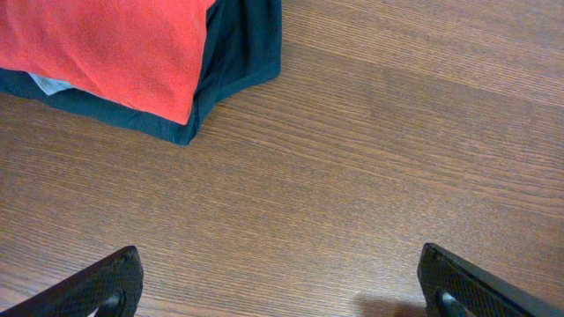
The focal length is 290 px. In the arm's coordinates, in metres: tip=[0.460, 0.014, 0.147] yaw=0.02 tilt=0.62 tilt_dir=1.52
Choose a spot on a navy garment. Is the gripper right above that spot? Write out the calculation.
Navy garment: pixel (243, 40)
Where the gripper would land: (272, 225)
Error right in the picture: about -0.029 m
Error up in the picture: about 0.162 m
Picture right, in the arm's axes = (cos(yaw), sin(yaw)) = (cos(0.02), sin(0.02)) = (1.000, 0.020)
Picture up, in the arm's axes = (-sin(yaw), cos(yaw)) = (-0.020, 1.000)
Move = error right * picture right + error up * picture up = -0.029 * (1.000, 0.020) + 0.162 * (-0.020, 1.000) = (-0.032, 0.161) m
New position = tip + move = (0.460, 0.014) + (-0.032, 0.161) = (0.428, 0.175) m
Distance to move = sqrt((-0.032)^2 + 0.161^2) = 0.164 m
Lined up (within 0.02 m)? 0.164 >= 0.02, so no
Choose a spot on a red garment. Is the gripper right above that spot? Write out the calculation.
Red garment: pixel (120, 47)
Where the gripper would land: (272, 225)
Error right in the picture: about -0.090 m
Error up in the picture: about 0.105 m
Picture right, in the arm's axes = (cos(yaw), sin(yaw)) = (cos(0.02), sin(0.02)) = (1.000, 0.020)
Picture up, in the arm's axes = (-sin(yaw), cos(yaw)) = (-0.020, 1.000)
Move = error right * picture right + error up * picture up = -0.090 * (1.000, 0.020) + 0.105 * (-0.020, 1.000) = (-0.092, 0.103) m
New position = tip + move = (0.460, 0.014) + (-0.092, 0.103) = (0.368, 0.117) m
Distance to move = sqrt((-0.092)^2 + 0.103^2) = 0.138 m
Lined up (within 0.02 m)? 0.138 >= 0.02, so no
